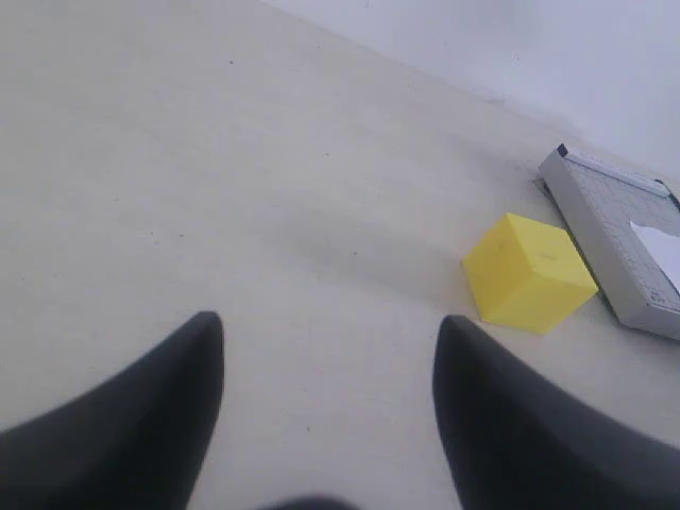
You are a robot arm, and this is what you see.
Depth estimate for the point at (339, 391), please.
295 millimetres.
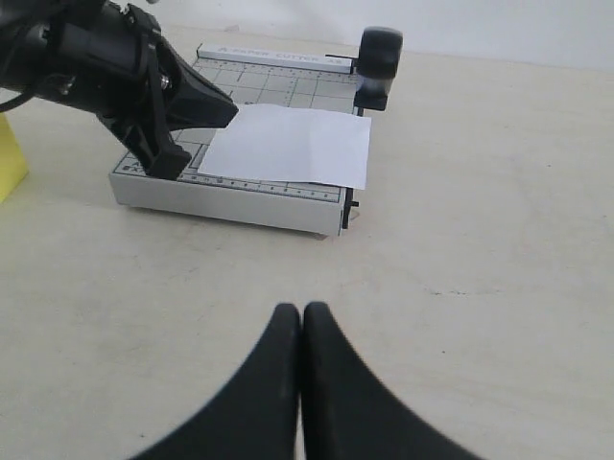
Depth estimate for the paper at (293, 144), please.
389 millimetres.
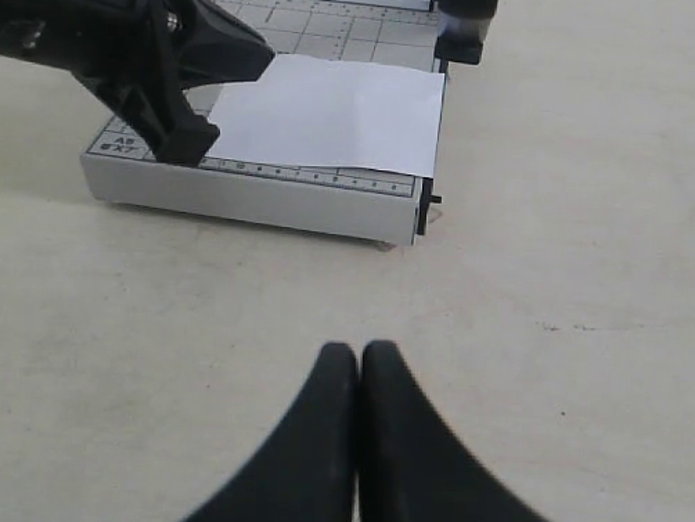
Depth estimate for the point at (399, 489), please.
76 millimetres.
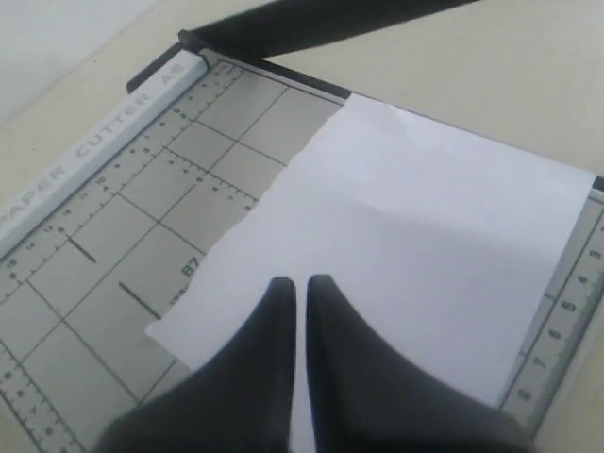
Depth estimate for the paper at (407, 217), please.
167 millimetres.
